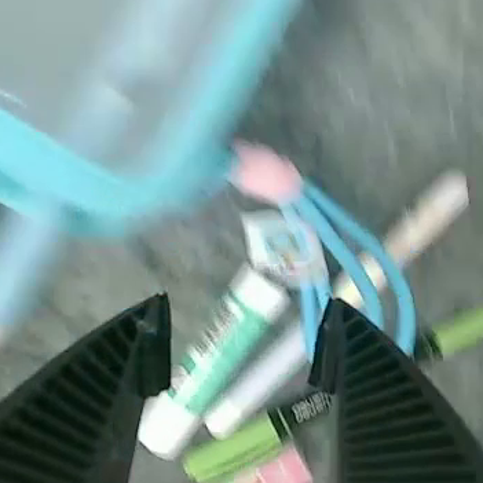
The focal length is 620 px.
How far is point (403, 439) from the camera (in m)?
0.090
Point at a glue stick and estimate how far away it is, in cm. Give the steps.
Position in the image: (253, 303)
Opposite edges: (151, 450), (268, 281)
Size in pixels = sqrt((268 - 151)**2 + (450 - 281)**2) = 206 px
True size ~ 8.2 cm
Distance from the camera = focal length * true size / size in pixels = 620 * 8.2 / 206 = 24.7 cm
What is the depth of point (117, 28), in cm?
24.3
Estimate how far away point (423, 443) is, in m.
0.090
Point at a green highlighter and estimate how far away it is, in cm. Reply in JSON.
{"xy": [259, 441], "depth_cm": 26.2}
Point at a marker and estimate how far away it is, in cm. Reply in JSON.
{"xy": [442, 202], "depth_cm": 25.0}
